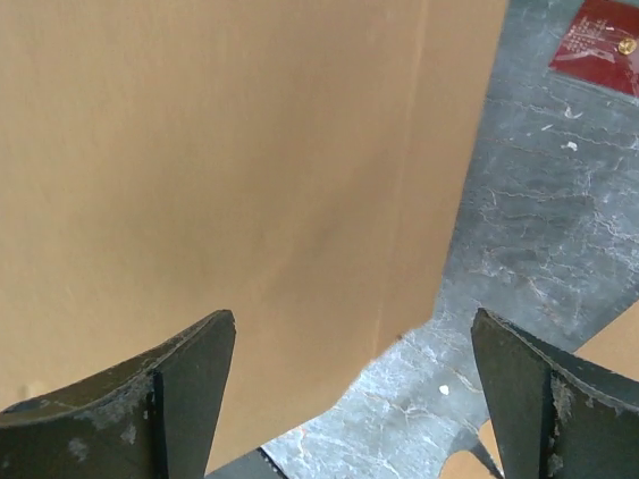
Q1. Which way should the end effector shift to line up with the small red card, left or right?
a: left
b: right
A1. b: right

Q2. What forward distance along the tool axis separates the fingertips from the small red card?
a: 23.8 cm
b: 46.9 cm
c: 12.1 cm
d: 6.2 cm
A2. a: 23.8 cm

